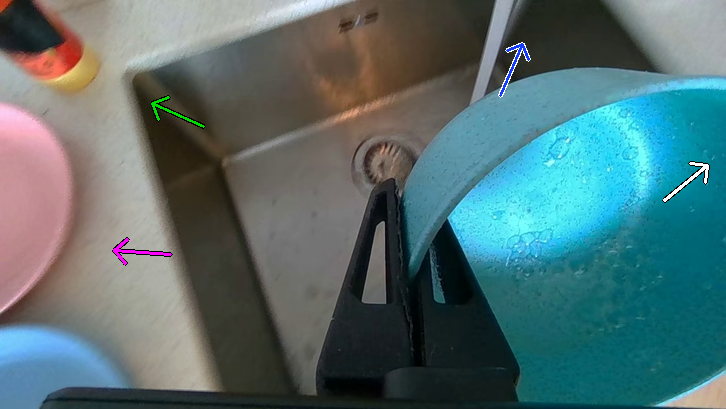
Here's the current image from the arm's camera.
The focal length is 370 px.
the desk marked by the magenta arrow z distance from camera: 30.2 centimeters
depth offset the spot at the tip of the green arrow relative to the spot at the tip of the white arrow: 25.7 centimeters
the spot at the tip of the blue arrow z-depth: 54.3 centimeters
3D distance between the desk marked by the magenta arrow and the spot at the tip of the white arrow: 37.2 centimeters
